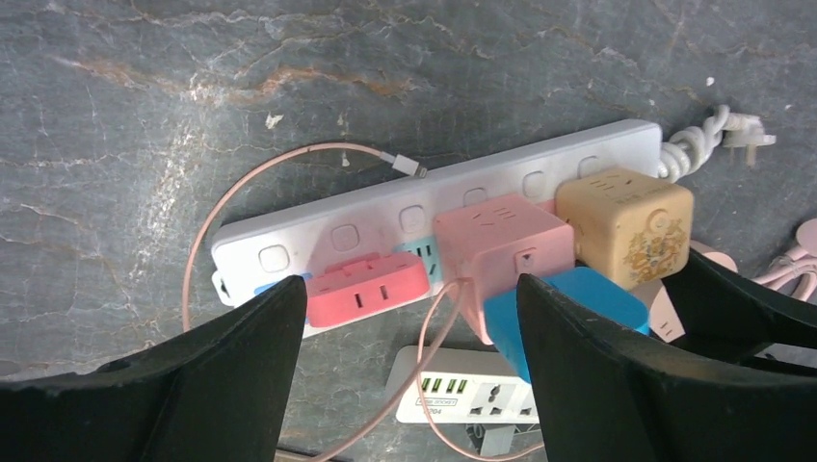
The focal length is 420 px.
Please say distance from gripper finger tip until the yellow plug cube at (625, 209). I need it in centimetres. 14.6 centimetres
